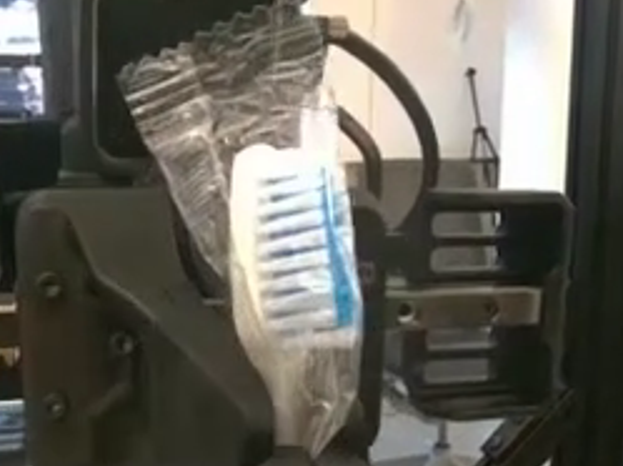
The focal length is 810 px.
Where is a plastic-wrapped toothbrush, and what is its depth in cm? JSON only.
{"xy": [291, 236], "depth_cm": 12.3}
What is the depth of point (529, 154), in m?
4.218
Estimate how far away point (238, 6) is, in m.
0.185
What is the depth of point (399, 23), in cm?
431.2
